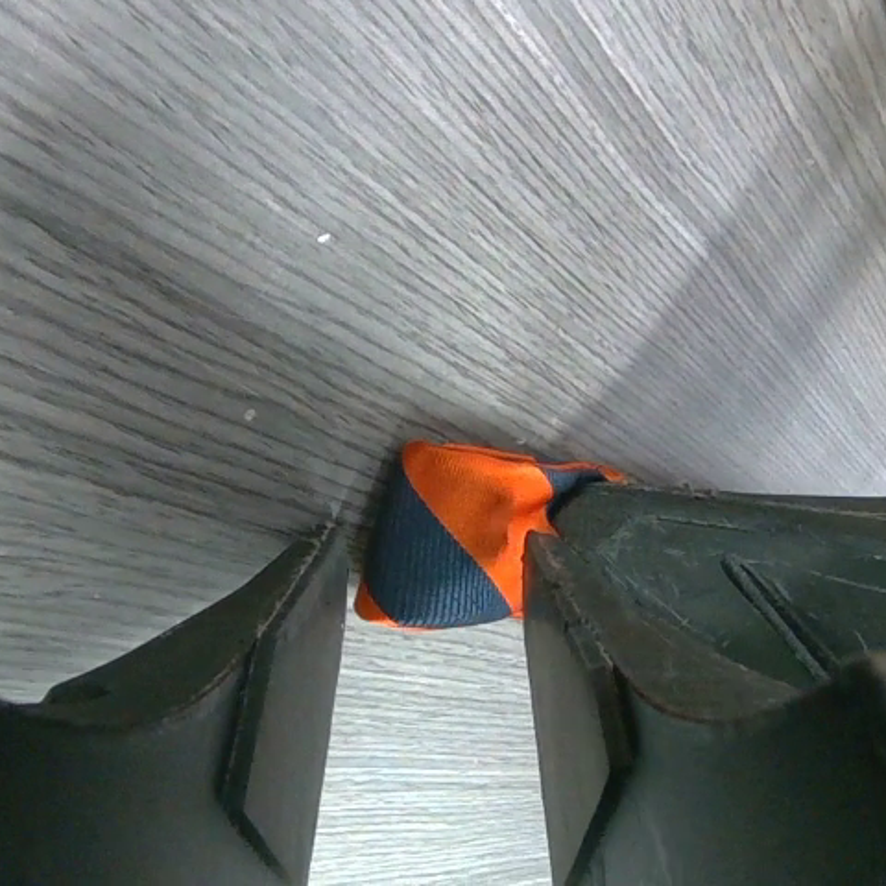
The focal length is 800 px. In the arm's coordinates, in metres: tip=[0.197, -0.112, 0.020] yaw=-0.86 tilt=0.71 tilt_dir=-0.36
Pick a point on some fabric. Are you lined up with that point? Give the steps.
Fabric: pixel (473, 497)
Going straight down, the gripper lands at: (429, 543)
Offset right in the picture ≈ 0.009 m
Offset up in the picture ≈ 0.008 m
Picture right, in the arm's axes = (cos(yaw), sin(yaw)) = (cos(-0.86), sin(-0.86)) = (0.652, -0.758)
Picture up, in the arm's axes = (-sin(yaw), cos(yaw)) = (0.758, 0.652)
Move = offset right · picture right + offset up · picture up = 0.009 · (0.652, -0.758) + 0.008 · (0.758, 0.652) = (0.012, -0.002) m
New position = tip + move = (0.197, -0.112) + (0.012, -0.002) = (0.209, -0.114) m
Distance to move = √(0.012² + (-0.002)²) = 0.012 m
Lined up (within 0.02 m)? 0.012 < 0.02, so yes
